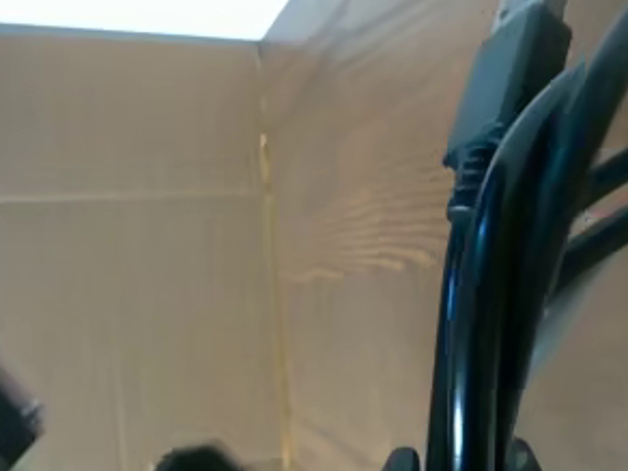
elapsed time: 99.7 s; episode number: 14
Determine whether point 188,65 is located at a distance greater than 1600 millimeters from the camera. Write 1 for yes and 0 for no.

0

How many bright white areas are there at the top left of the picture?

One

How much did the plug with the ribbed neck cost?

Can't tell from the photo

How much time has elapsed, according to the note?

99.7 s

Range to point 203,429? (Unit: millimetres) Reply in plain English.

It's about 992 millimeters away.

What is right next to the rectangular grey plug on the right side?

Thick, shiny black cables

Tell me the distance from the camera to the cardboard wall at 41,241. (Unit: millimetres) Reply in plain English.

That's 952 millimeters.

